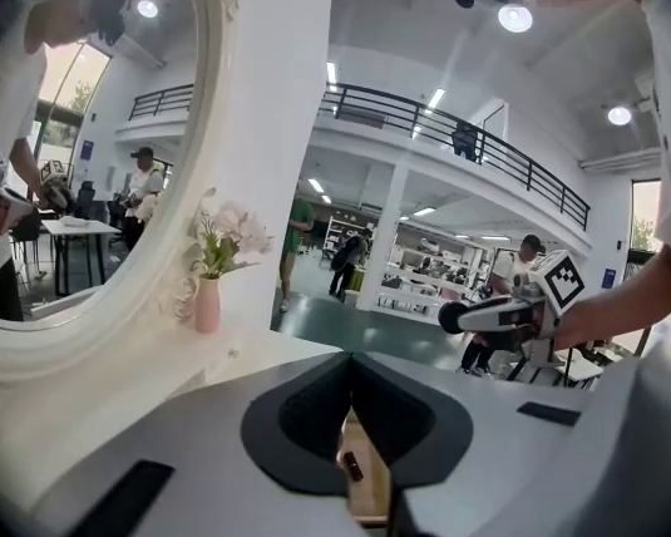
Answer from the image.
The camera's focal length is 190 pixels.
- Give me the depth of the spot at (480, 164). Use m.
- 2.57 meters
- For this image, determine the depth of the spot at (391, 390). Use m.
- 0.07 meters
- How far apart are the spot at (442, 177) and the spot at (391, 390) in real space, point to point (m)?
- 3.29 meters
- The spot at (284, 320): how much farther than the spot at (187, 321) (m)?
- 1.81 meters
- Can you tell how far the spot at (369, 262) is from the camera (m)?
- 2.86 meters
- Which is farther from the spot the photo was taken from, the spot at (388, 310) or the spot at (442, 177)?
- the spot at (388, 310)
